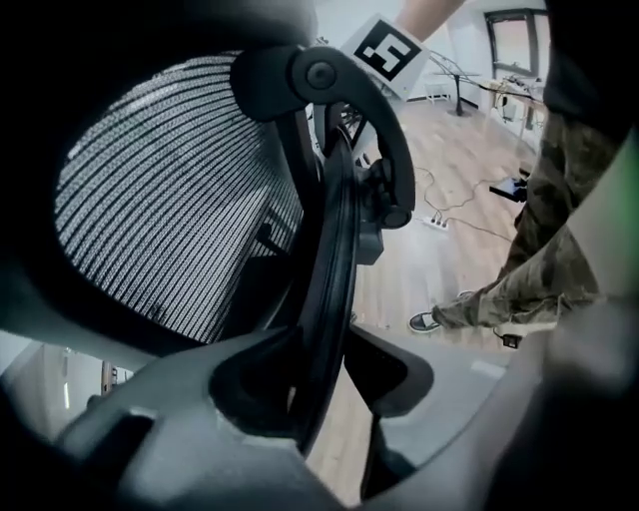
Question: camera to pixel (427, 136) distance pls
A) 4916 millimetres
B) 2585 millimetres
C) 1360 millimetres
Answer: C

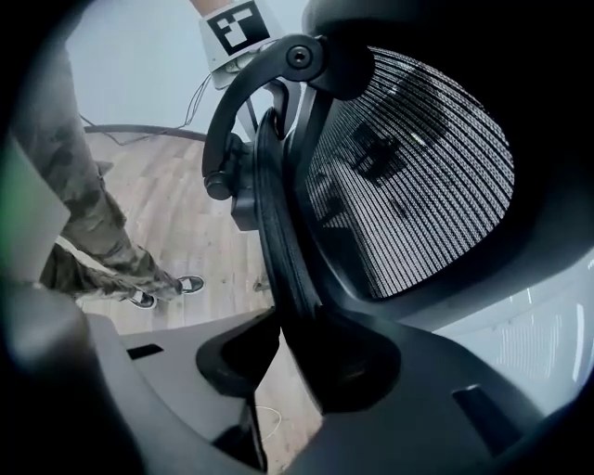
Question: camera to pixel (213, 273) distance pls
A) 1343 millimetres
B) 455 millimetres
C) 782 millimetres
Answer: C

